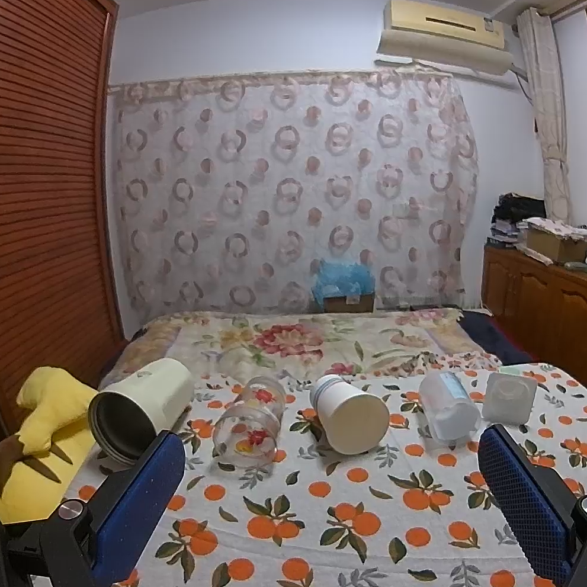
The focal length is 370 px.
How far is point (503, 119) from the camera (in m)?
2.02
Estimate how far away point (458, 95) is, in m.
1.93
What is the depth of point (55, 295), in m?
0.85
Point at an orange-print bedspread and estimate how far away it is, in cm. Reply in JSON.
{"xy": [333, 548], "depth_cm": 25.6}
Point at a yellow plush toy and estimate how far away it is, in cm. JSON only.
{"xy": [31, 459], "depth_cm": 39.6}
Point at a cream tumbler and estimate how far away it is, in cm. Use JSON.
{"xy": [141, 409], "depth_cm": 31.0}
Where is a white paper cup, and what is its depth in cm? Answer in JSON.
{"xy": [348, 411], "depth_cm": 35.4}
